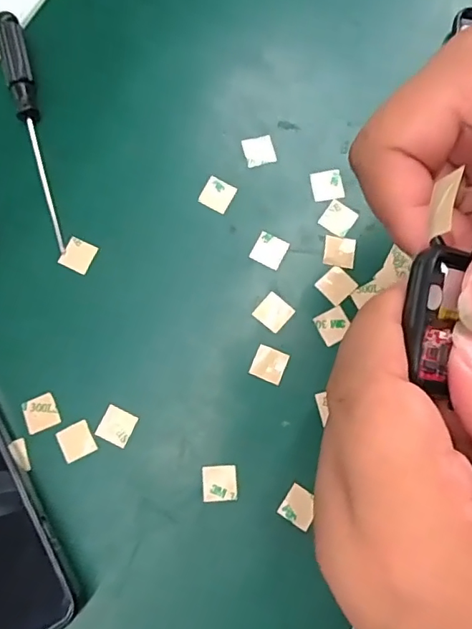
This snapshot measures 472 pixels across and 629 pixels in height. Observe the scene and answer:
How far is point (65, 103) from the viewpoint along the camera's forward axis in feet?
0.907

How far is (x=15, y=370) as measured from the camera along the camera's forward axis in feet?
0.820

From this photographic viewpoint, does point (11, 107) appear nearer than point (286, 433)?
No

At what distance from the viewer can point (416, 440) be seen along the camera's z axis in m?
0.126

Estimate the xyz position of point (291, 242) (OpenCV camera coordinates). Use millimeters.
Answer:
(28, -36, 262)

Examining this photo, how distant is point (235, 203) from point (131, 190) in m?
0.054

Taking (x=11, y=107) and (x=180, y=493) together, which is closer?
(x=180, y=493)

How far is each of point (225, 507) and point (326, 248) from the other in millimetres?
132

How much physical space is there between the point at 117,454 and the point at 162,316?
0.223ft

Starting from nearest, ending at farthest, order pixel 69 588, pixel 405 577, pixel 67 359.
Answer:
pixel 405 577 → pixel 69 588 → pixel 67 359

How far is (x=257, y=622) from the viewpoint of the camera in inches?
9.07

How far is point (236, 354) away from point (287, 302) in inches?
1.40

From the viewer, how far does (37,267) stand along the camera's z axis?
260 mm

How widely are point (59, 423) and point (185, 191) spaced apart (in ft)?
0.424

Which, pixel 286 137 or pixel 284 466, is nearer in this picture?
pixel 284 466

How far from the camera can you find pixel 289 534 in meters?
0.236

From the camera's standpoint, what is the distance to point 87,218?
265mm

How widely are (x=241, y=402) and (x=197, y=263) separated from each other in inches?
2.82

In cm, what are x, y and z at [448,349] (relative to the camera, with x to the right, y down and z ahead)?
(6.2, 1.0, 15.4)

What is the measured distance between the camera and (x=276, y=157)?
27.0 centimetres

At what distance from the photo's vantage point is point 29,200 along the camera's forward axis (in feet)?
0.874

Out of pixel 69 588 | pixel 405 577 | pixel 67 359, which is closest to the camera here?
pixel 405 577

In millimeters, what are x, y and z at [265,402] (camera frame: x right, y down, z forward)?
(14, 41, 247)
